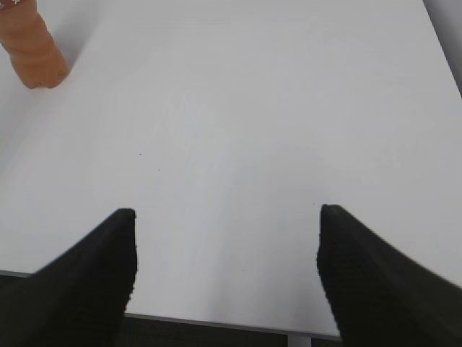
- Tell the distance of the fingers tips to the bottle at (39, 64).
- 40.2cm
